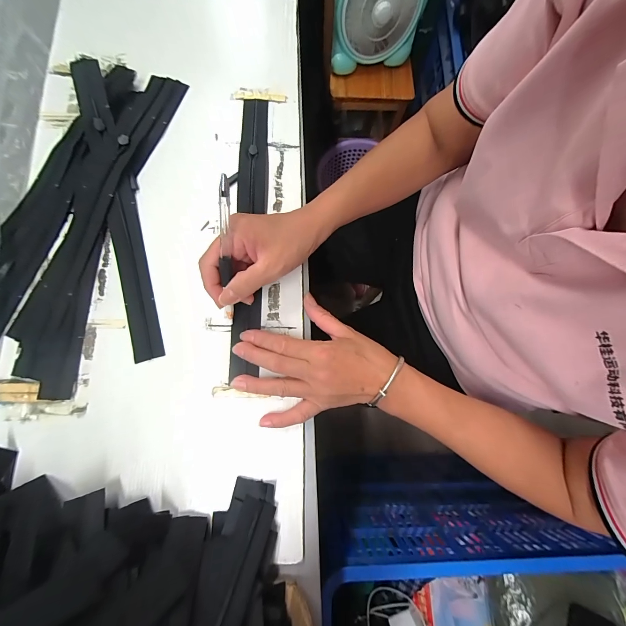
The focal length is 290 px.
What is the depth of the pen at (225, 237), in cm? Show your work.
Opposite edges: (226, 176), (225, 317)
Physical span across the line of sight ≈ 12.5 cm
Span in the image = √((226 − 225)² + (317 − 176)²) = 141 px
Depth = focal length × physical span ÷ span in the image = 290 × 12.5 ÷ 141 = 25.7 cm
